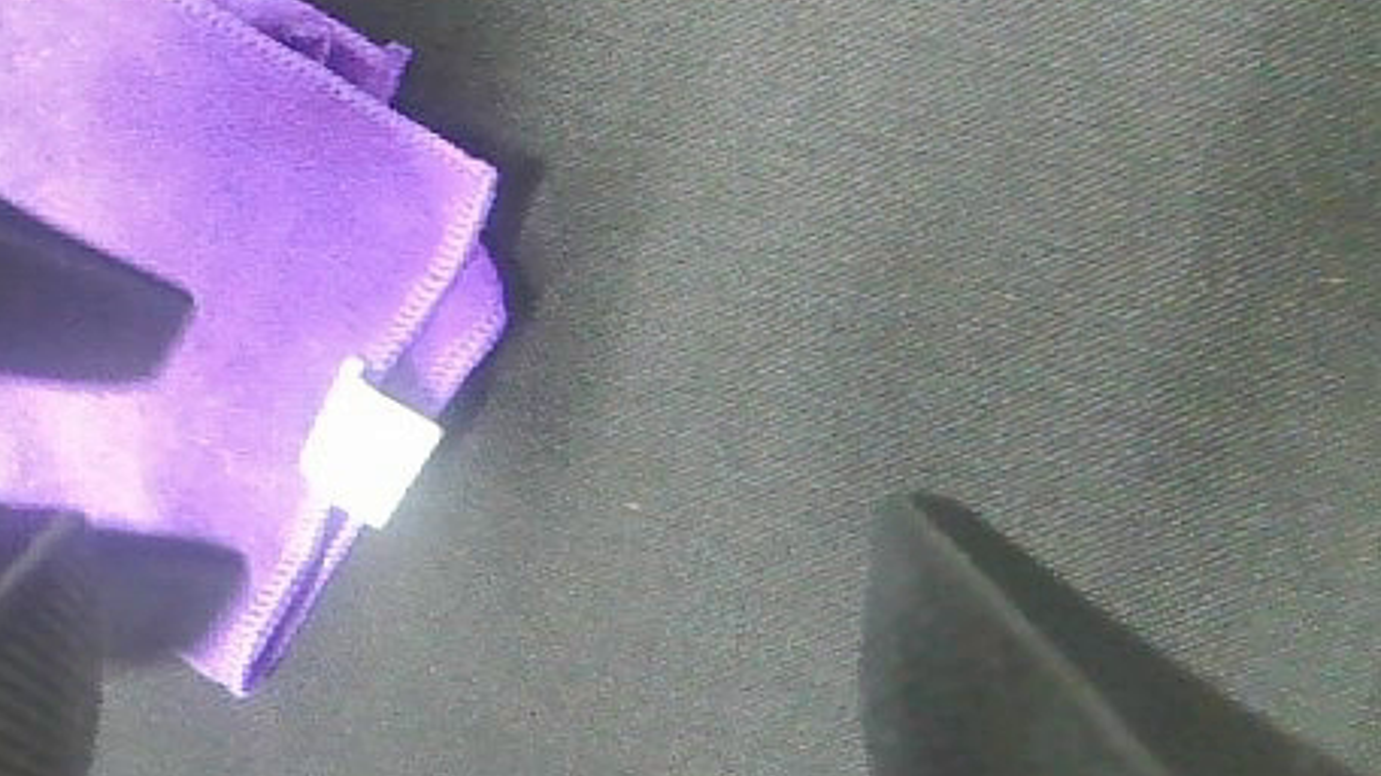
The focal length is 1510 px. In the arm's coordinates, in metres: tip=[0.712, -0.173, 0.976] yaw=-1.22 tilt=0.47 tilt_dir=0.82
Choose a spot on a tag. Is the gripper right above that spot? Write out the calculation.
Tag: pixel (380, 444)
Spot straight below the gripper: (671, 415)
Gap right in the picture ~ -0.063 m
Gap up in the picture ~ -0.007 m
Picture right, in the arm's axes = (cos(yaw), sin(yaw)) = (cos(-1.22), sin(-1.22)) = (0.344, -0.939)
Picture up, in the arm's axes = (-sin(yaw), cos(yaw)) = (0.939, 0.344)
Move = gap right * picture right + gap up * picture up = -0.063 * (0.344, -0.939) + (-0.007) * (0.939, 0.344) = (-0.028, 0.057) m
Target = tip + move = (0.712, -0.173) + (-0.028, 0.057) = (0.684, -0.116) m
Length of the move = sqrt((-0.028)**2 + 0.057**2) = 0.064 m
Lined up (within 0.02 m)? 0.064 >= 0.02, so no
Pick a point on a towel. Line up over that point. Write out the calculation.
Towel: pixel (113, 207)
Spot straight below the gripper: (671, 415)
Gap right in the picture ~ -0.124 m
Gap up in the picture ~ 0.046 m
Picture right, in the arm's axes = (cos(yaw), sin(yaw)) = (cos(-1.22), sin(-1.22)) = (0.344, -0.939)
Picture up, in the arm's axes = (-sin(yaw), cos(yaw)) = (0.939, 0.344)
Move = gap right * picture right + gap up * picture up = -0.124 * (0.344, -0.939) + 0.046 * (0.939, 0.344) = (0.001, 0.132) m
Target = tip + move = (0.712, -0.173) + (0.001, 0.132) = (0.713, -0.041) m
Length of the move = sqrt(0.001**2 + 0.132**2) = 0.132 m
Lined up before moving (within 0.02 m)? 0.132 >= 0.02, so no
